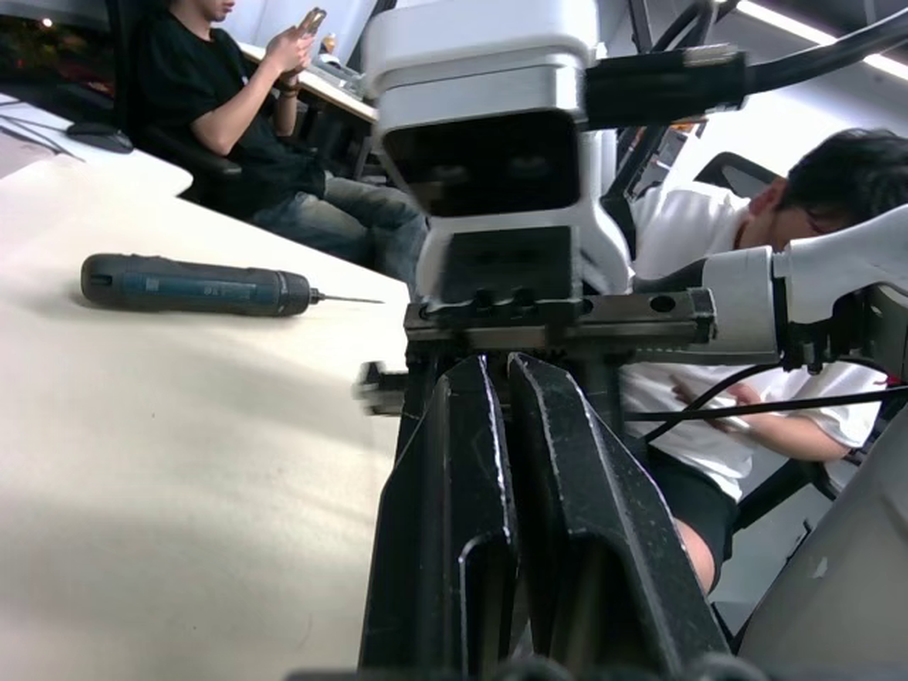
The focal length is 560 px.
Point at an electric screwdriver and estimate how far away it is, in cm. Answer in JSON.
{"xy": [193, 284], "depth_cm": 41.3}
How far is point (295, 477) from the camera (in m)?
0.331
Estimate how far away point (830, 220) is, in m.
0.866
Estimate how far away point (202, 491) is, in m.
0.293
